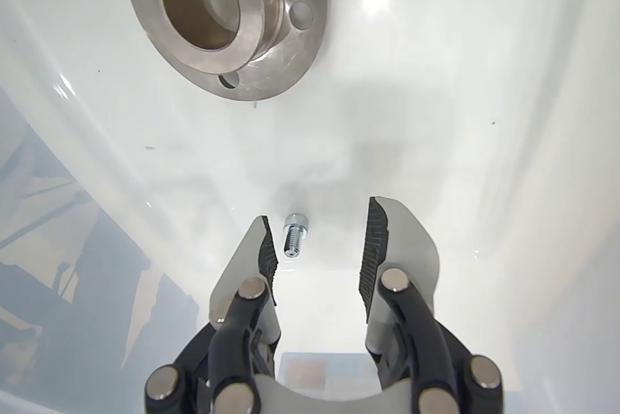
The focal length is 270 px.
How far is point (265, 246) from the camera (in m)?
0.108
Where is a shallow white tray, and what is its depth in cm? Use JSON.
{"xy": [556, 159], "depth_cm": 10.9}
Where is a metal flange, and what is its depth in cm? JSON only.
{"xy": [227, 13], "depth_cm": 7.7}
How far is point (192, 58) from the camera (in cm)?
6.8
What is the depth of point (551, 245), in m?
0.148
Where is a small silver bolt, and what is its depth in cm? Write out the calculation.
Position in the image: (292, 236)
Edges: (293, 258), (296, 213)
Apparent size = √((296 − 293)² + (258 − 213)²) = 45 px
Physical size ≈ 2.3 cm
Depth = focal length × physical size ÷ apparent size = 270 × 2.3 ÷ 45 = 13.8 cm
